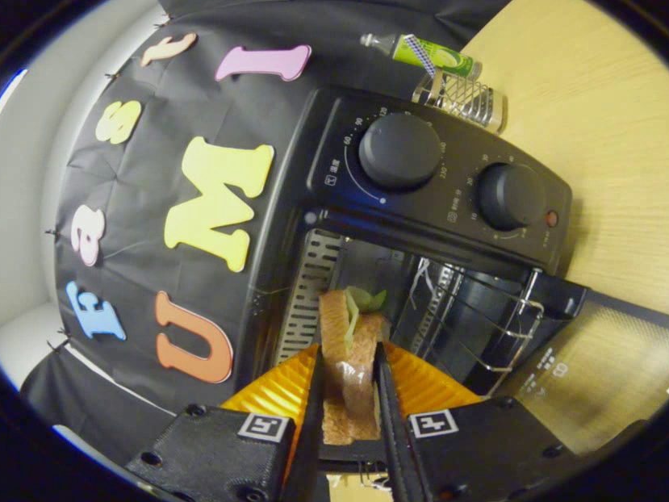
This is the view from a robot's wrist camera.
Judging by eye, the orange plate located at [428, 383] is 9 centimeters from the camera.
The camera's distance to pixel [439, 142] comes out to 9 centimeters.
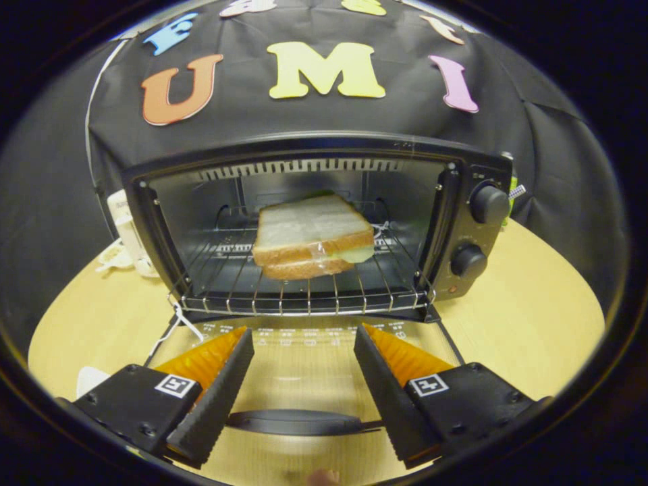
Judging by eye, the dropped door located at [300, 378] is 15 centimeters from the camera.
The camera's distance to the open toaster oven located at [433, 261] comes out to 17 centimeters.
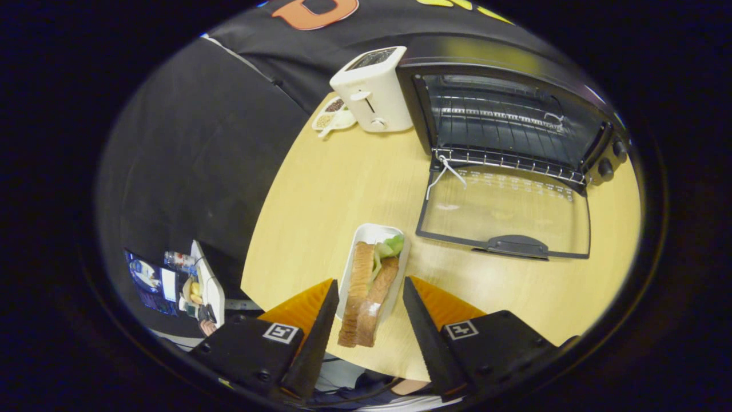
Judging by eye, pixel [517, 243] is 18 centimeters from the camera.
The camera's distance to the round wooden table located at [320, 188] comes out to 37 centimeters.
